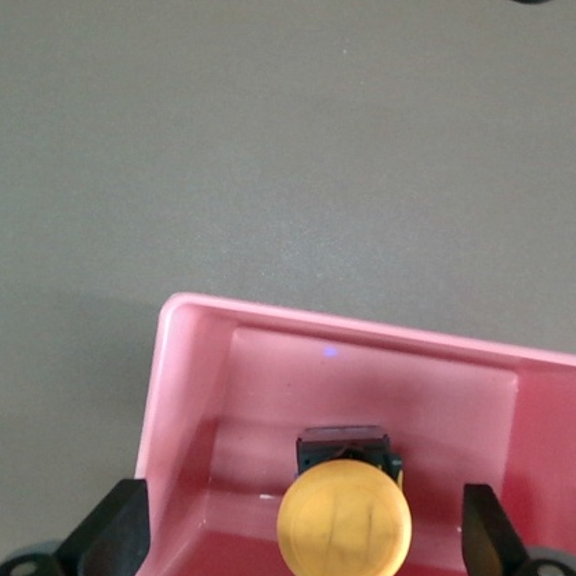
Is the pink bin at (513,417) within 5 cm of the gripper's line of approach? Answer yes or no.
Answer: no
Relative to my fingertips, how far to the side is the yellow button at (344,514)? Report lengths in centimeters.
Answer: 1 cm right
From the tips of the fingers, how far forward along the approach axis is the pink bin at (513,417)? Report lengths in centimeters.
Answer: 7 cm
